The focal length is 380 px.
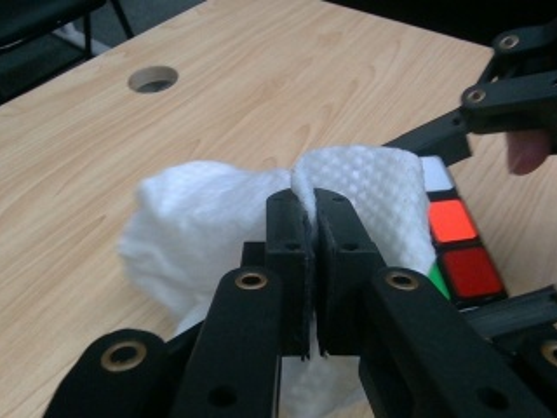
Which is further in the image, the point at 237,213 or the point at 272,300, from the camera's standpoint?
the point at 237,213

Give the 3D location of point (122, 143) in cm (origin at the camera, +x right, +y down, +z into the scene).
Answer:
(-13.0, -5.4, 31.1)

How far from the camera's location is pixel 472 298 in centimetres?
11.1

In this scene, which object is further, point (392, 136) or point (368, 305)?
point (392, 136)

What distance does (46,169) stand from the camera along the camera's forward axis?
0.960 feet

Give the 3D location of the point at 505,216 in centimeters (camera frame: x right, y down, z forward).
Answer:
(15.5, 0.5, 25.9)

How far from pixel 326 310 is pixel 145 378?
0.038 m

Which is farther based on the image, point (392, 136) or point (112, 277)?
point (392, 136)

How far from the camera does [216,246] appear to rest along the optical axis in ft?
0.392

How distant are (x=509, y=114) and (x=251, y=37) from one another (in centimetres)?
35.1

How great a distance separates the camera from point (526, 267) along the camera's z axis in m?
0.234

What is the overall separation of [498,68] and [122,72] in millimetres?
352

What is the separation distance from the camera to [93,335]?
0.208m

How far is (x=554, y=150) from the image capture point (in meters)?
0.150

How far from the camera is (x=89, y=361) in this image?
5.4cm

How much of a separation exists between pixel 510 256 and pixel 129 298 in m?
0.236

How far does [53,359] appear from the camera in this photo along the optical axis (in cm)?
19.9

